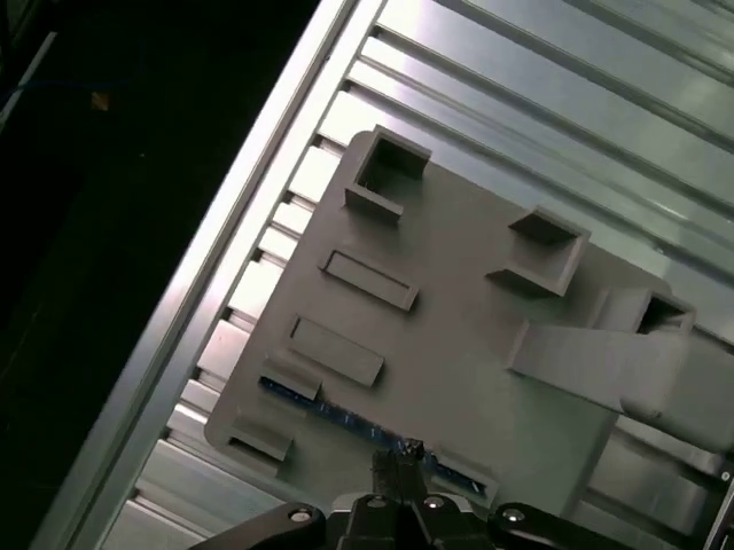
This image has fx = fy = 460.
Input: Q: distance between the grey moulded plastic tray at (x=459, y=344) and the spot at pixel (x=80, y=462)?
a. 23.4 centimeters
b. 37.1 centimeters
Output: a.
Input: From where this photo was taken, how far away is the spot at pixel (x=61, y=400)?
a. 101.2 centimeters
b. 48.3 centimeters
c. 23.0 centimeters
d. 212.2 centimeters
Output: a.
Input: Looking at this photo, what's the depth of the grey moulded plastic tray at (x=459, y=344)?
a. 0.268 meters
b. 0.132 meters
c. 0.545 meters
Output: a.
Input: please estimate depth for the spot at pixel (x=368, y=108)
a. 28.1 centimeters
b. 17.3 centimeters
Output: a.
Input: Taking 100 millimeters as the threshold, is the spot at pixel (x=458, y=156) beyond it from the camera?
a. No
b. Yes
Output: b.
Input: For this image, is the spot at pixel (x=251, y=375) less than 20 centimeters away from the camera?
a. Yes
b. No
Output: b.
